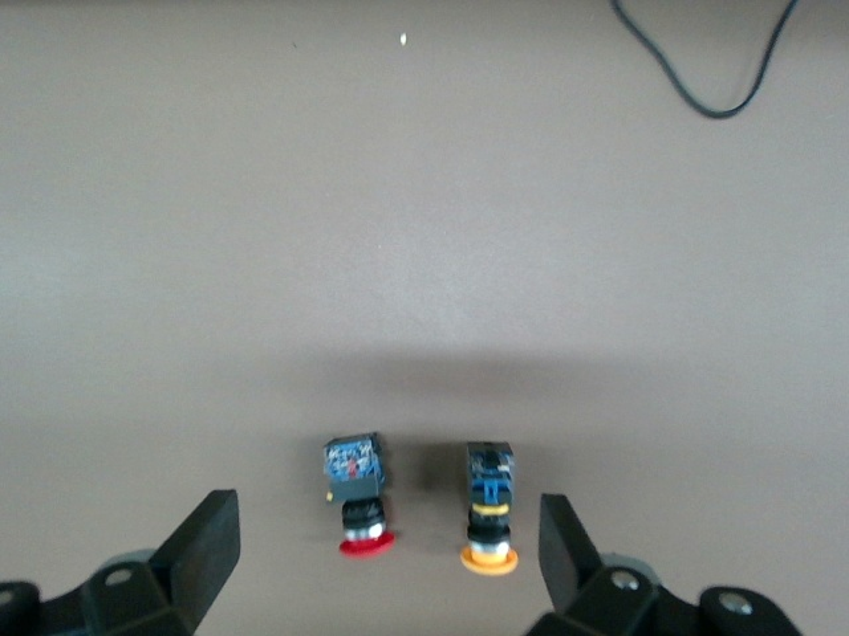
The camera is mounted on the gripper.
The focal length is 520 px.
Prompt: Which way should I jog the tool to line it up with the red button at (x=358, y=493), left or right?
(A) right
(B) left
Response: B

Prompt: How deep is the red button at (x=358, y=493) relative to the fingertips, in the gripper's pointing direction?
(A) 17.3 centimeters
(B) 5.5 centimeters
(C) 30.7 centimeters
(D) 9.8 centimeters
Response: A

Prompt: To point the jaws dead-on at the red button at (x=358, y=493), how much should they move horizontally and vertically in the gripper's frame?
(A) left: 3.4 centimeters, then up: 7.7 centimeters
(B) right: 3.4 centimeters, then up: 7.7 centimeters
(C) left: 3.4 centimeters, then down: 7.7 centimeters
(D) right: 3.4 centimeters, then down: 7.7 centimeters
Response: C

